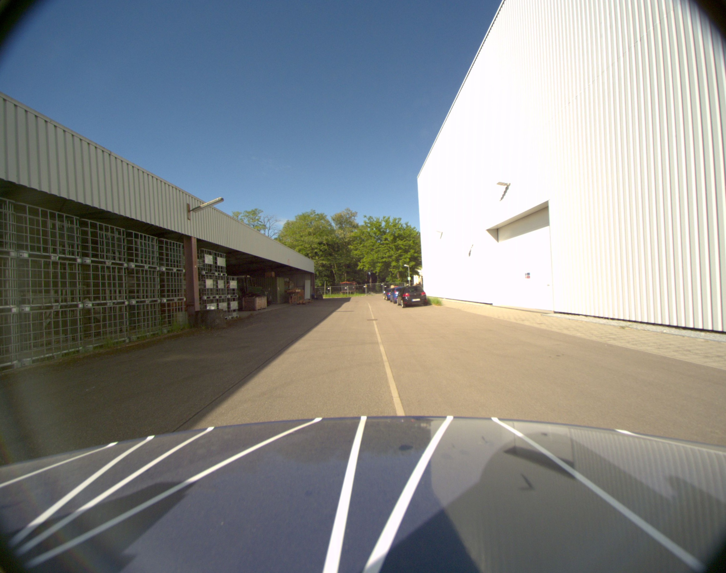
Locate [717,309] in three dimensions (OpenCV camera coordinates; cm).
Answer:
(714, 40, 515)

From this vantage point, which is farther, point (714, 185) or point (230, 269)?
point (230, 269)

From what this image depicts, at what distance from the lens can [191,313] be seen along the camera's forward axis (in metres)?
10.7

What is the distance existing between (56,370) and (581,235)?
47.6 feet

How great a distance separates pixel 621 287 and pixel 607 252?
1.09m

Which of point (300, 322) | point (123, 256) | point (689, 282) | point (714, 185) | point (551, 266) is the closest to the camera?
point (714, 185)

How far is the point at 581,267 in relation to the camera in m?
8.35

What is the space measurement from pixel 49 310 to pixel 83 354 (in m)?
1.33

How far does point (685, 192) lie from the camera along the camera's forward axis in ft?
18.3

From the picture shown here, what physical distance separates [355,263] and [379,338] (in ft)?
171

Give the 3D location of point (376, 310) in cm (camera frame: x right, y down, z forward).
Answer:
(91, 152, 1876)

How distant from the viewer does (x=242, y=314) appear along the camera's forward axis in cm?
1758

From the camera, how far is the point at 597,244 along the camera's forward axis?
25.3 ft

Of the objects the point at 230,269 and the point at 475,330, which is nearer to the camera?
the point at 475,330

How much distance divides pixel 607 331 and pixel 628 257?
2.03 metres

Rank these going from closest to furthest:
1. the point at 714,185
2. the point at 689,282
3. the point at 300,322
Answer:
the point at 714,185
the point at 689,282
the point at 300,322

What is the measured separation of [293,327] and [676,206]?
1201cm

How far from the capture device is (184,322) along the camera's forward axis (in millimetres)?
10635

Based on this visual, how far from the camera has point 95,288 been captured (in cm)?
675

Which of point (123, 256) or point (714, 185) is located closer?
point (714, 185)

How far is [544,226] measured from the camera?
1085 centimetres

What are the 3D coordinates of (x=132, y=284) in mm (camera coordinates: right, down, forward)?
(-8069, -159, 8879)

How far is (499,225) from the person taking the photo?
1310 cm
